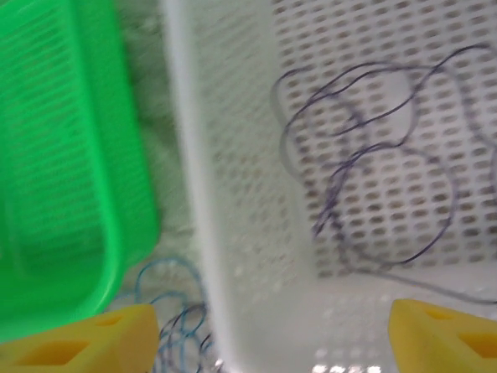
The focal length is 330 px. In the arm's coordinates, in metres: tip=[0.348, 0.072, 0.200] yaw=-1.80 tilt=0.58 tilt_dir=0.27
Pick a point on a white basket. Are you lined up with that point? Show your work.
White basket: pixel (300, 326)
Going straight down, the gripper lands at: (338, 248)
Gap right in the picture ≈ -0.021 m
Gap up in the picture ≈ -0.047 m
Picture right, in the arm's axes = (cos(yaw), sin(yaw)) = (cos(-1.80), sin(-1.80)) = (-0.227, -0.974)
Picture up, in the arm's axes = (-sin(yaw), cos(yaw)) = (0.974, -0.227)
Move = gap right × picture right + gap up × picture up = -0.021 × (-0.227, -0.974) + (-0.047) × (0.974, -0.227) = (-0.041, 0.031) m
New position = tip + move = (0.348, 0.072) + (-0.041, 0.031) = (0.307, 0.103) m
Distance to move = √((-0.041)² + 0.031²) = 0.051 m
Lined up (within 0.02 m)? 0.051 ≥ 0.02, so no
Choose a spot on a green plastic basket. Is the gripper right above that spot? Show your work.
Green plastic basket: pixel (79, 221)
Going straight down, the gripper lands at: (338, 248)
Gap right in the picture ≈ -0.269 m
Gap up in the picture ≈ 0.025 m
Picture right, in the arm's axes = (cos(yaw), sin(yaw)) = (cos(-1.80), sin(-1.80)) = (-0.227, -0.974)
Picture up, in the arm's axes = (-sin(yaw), cos(yaw)) = (0.974, -0.227)
Move = gap right × picture right + gap up × picture up = -0.269 × (-0.227, -0.974) + 0.025 × (0.974, -0.227) = (0.085, 0.256) m
New position = tip + move = (0.348, 0.072) + (0.085, 0.256) = (0.433, 0.328) m
Distance to move = √(0.085² + 0.256²) = 0.270 m
Lined up (within 0.02 m)? 0.270 ≥ 0.02, so no
